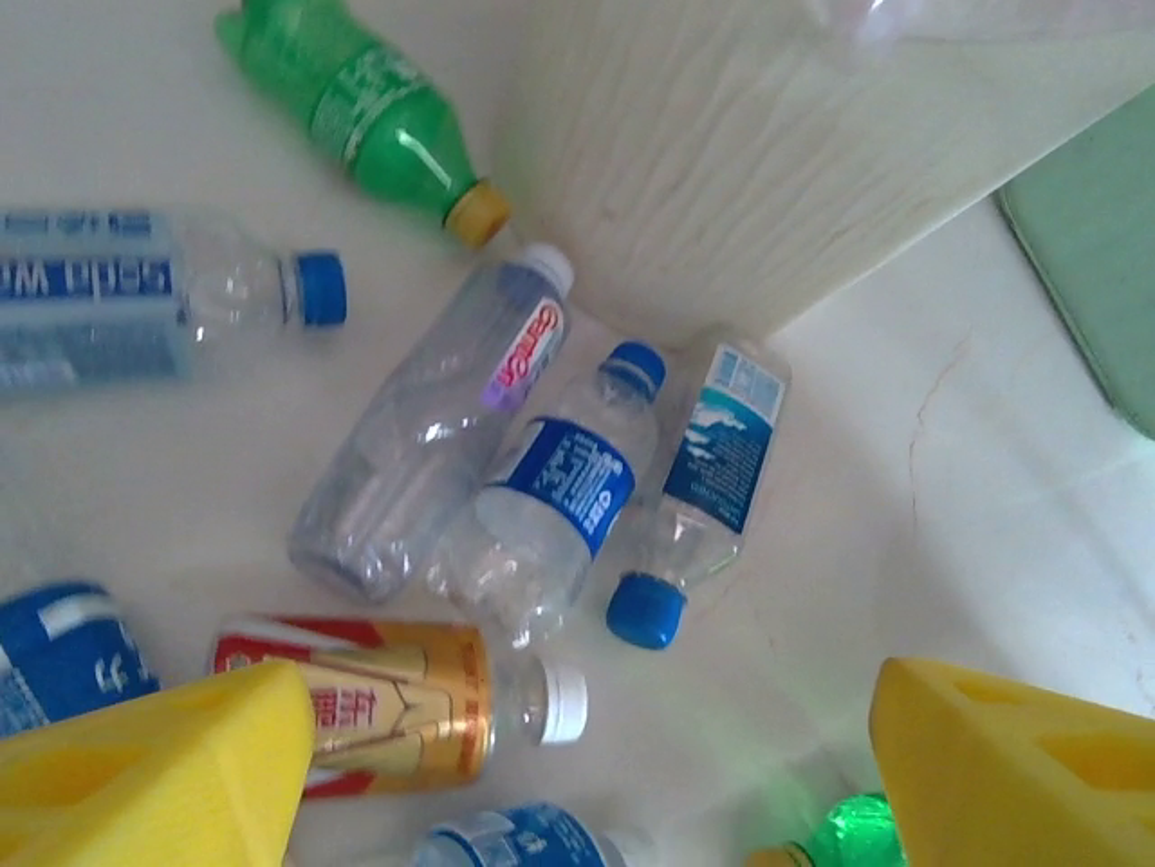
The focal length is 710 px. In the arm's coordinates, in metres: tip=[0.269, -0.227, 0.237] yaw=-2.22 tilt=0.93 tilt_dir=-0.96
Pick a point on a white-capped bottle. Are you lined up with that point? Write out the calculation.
White-capped bottle: pixel (435, 454)
Spot straight below the gripper: (405, 731)
Gap right in the image ≈ 0.004 m
Gap up in the image ≈ 0.099 m
Image right, in the arm's axes = (cos(yaw), sin(yaw)) = (cos(-2.22), sin(-2.22)) = (-0.605, -0.797)
Image up, in the arm's axes = (-sin(yaw), cos(yaw)) = (0.797, -0.605)
Move = gap right × image right + gap up × image up = 0.004 × (-0.605, -0.797) + 0.099 × (0.797, -0.605) = (0.076, -0.063) m
New position = tip + move = (0.269, -0.227) + (0.076, -0.063) = (0.345, -0.290) m
Length of the move = √(0.076² + (-0.063)²) = 0.099 m
Lined up (within 0.02 m)? 0.099 ≥ 0.02, so no
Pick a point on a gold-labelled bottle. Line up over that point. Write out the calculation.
Gold-labelled bottle: pixel (388, 707)
Spot straight below the gripper: (405, 731)
Gap right in the image ≈ -0.006 m
Gap up in the image ≈ 0.007 m
Image right, in the arm's axes = (cos(yaw), sin(yaw)) = (cos(-2.22), sin(-2.22)) = (-0.605, -0.797)
Image up, in the arm's axes = (-sin(yaw), cos(yaw)) = (0.797, -0.605)
Move = gap right × image right + gap up × image up = -0.006 × (-0.605, -0.797) + 0.007 × (0.797, -0.605) = (0.009, 0.001) m
New position = tip + move = (0.269, -0.227) + (0.009, 0.001) = (0.278, -0.226) m
Length of the move = √(0.009² + 0.001²) = 0.009 m
Already lined up (within 0.02 m)? 0.009 < 0.02, so yes
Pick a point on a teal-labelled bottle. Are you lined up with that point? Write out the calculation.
Teal-labelled bottle: pixel (708, 474)
Spot straight below the gripper: (405, 731)
Gap right in the image ≈ 0.121 m
Gap up in the image ≈ 0.103 m
Image right, in the arm's axes = (cos(yaw), sin(yaw)) = (cos(-2.22), sin(-2.22)) = (-0.605, -0.797)
Image up, in the arm's axes = (-sin(yaw), cos(yaw)) = (0.797, -0.605)
Move = gap right × image right + gap up × image up = 0.121 × (-0.605, -0.797) + 0.103 × (0.797, -0.605) = (0.009, -0.159) m
New position = tip + move = (0.269, -0.227) + (0.009, -0.159) = (0.278, -0.386) m
Length of the move = √(0.009² + (-0.159)²) = 0.159 m
Lined up (within 0.02 m)? 0.159 ≥ 0.02, so no
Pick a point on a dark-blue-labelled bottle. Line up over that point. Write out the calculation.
Dark-blue-labelled bottle: pixel (563, 484)
Spot straight below the gripper: (405, 731)
Gap right in the image ≈ 0.054 m
Gap up in the image ≈ 0.090 m
Image right, in the arm's axes = (cos(yaw), sin(yaw)) = (cos(-2.22), sin(-2.22)) = (-0.605, -0.797)
Image up, in the arm's axes = (-sin(yaw), cos(yaw)) = (0.797, -0.605)
Move = gap right × image right + gap up × image up = 0.054 × (-0.605, -0.797) + 0.090 × (0.797, -0.605) = (0.039, -0.097) m
New position = tip + move = (0.269, -0.227) + (0.039, -0.097) = (0.308, -0.324) m
Length of the move = √(0.039² + (-0.097)²) = 0.105 m
Already lined up (within 0.02 m)? 0.105 ≥ 0.02, so no
